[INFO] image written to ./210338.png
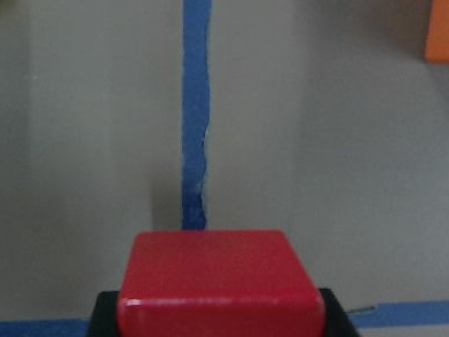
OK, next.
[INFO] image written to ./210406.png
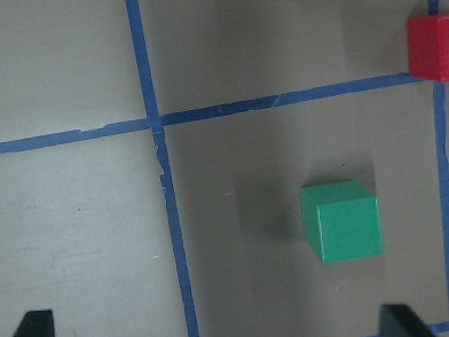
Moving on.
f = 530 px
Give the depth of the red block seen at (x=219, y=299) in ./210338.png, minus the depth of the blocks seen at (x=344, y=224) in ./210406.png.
-28.8 centimetres
